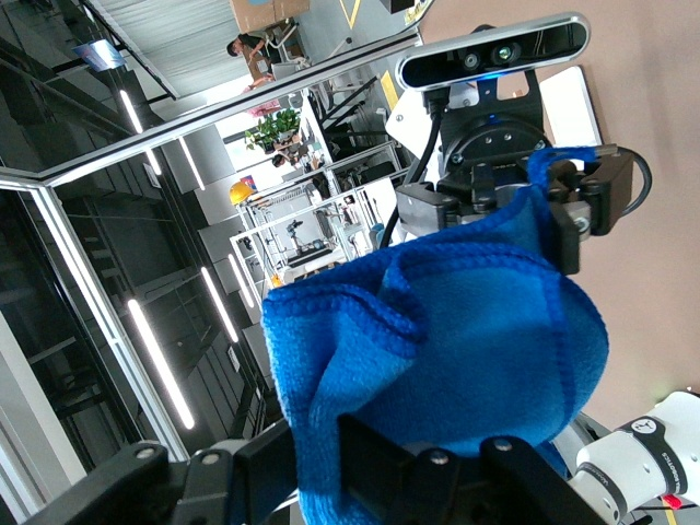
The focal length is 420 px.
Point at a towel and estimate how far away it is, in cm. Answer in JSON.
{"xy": [438, 350], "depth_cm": 12.9}
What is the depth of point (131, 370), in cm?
124.3
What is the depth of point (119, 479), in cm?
9.1
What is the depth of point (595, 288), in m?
0.883
